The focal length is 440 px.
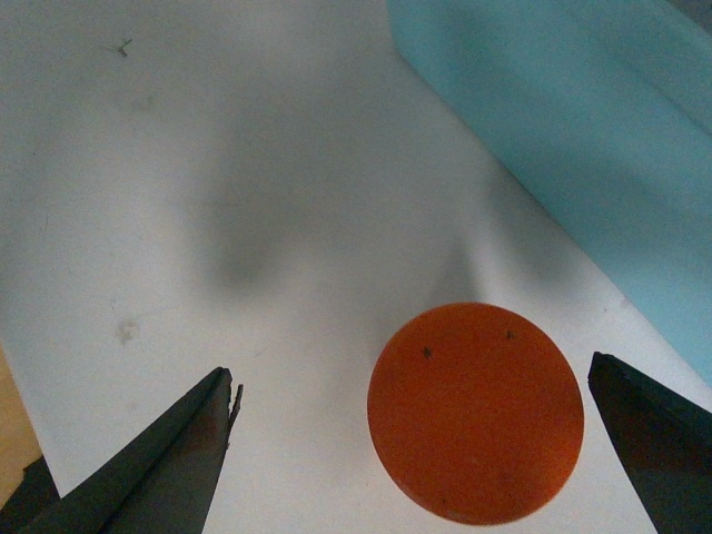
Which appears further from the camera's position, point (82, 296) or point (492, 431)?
point (82, 296)

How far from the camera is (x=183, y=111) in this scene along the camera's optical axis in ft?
0.694

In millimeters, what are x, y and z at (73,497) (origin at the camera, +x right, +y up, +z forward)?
(-42, -33, 65)

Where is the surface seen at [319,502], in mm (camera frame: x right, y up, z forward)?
(-14, -85, 162)

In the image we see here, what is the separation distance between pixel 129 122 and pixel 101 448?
14.7 centimetres

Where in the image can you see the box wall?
(579, 132)

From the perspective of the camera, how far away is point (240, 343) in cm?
18.0

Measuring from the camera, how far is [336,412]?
0.559 ft

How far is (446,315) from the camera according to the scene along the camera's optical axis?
0.094 meters

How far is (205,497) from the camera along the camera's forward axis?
0.087 m

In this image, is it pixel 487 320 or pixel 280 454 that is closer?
pixel 487 320

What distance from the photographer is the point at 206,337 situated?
0.182 m

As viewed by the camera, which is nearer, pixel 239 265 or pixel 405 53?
pixel 239 265

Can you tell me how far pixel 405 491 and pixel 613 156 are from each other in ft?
0.363

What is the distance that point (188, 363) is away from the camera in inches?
7.08

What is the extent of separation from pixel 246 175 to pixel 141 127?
5.9 centimetres

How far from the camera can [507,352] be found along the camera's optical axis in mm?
92

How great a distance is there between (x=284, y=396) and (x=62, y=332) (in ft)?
0.331
